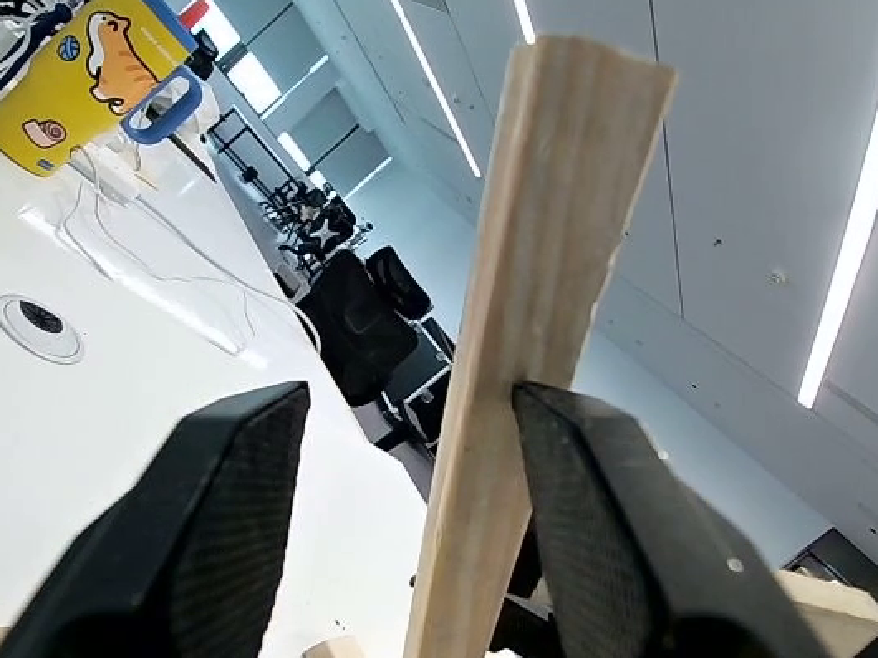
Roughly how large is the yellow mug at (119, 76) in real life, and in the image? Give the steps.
Real size ≈ 20.3 cm
Edge pixels: (27, 169), (176, 20)
Size in the image = √((176 - 27)² + (169 - 20)²) = 211 px
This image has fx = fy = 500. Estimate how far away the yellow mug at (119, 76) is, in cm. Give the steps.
Distance = focal length · real size / size in the image = 500 · 20.3 / 211 = 48.1 cm
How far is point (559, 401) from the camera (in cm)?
8.1
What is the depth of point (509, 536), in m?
0.124
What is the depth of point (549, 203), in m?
0.089
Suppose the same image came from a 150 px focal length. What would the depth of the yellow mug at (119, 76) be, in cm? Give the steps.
Distance = focal length · real size / size in the image = 150 · 20.3 / 211 = 14.4 cm
